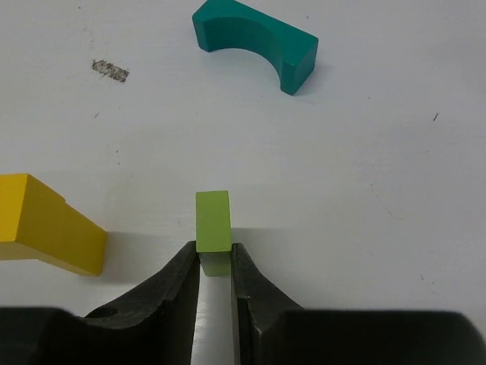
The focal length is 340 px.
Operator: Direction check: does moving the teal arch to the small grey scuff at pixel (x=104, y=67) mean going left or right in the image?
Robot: left
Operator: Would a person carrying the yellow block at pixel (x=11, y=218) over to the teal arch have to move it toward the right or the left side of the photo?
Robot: right
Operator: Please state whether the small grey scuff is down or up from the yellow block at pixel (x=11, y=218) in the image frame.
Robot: up
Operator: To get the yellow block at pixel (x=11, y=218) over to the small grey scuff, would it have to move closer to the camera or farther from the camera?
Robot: farther
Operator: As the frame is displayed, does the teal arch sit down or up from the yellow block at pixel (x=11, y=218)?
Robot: up
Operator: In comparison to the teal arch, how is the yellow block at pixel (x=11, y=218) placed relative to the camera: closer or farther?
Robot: closer
